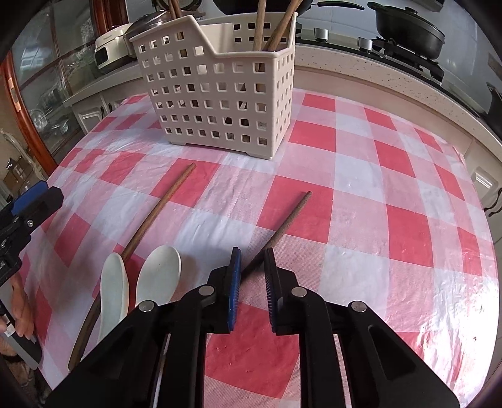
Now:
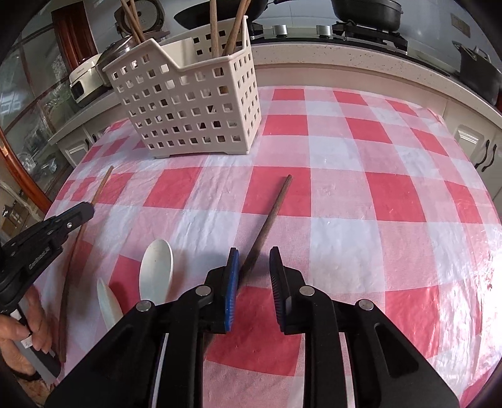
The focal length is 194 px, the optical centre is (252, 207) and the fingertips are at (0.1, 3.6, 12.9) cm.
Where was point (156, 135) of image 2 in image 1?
[176, 119]
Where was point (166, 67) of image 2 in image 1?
[201, 49]
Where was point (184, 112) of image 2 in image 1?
[211, 102]
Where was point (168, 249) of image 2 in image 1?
[176, 257]
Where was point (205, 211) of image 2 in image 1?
[216, 216]
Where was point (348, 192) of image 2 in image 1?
[367, 224]
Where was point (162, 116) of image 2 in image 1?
[186, 101]
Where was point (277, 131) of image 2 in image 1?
[304, 140]
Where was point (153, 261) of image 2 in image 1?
[158, 264]
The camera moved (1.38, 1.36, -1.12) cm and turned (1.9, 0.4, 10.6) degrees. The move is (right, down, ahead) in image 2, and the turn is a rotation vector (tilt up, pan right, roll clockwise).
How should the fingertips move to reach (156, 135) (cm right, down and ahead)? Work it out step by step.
In image 1: (176, 119)
Lens distortion: too large to triangulate
Depth by eye ≈ 20.4 cm
Right of the camera ≈ -11.7 cm
Down from the camera ≈ -8.8 cm
Offset = (right, down, depth) - fingertips = (-11.7, -8.8, 20.4) - (0.1, 3.6, 12.9) = (-11.8, -12.4, 7.5) cm
Between the fingers? no
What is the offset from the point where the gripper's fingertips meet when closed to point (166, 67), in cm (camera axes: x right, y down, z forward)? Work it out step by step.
In image 1: (201, 49)
Lens distortion: too large to triangulate
Depth by eye ≈ 13.0 cm
Right of the camera ≈ -7.9 cm
Down from the camera ≈ -12.9 cm
Offset = (right, down, depth) - fingertips = (-7.9, -12.9, 13.0) - (0.1, 3.6, 12.9) = (-8.0, -16.5, 0.1) cm
Between the fingers? no
